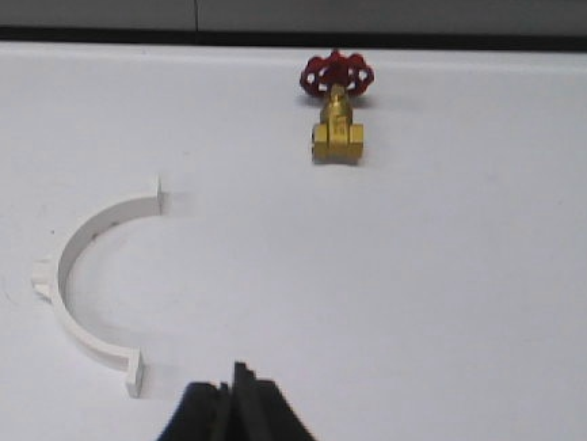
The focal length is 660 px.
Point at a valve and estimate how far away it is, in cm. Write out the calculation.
Pixel: (338, 78)
Edge pixels: (336, 50), (336, 159)
Apparent size = 159 − 50 = 109 px
Physical size ≈ 7.7 cm
Depth = focal length × physical size ÷ apparent size = 660 × 7.7 ÷ 109 = 46.6 cm
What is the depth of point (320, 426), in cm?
36.7
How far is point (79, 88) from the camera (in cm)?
51.7
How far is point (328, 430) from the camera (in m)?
0.366
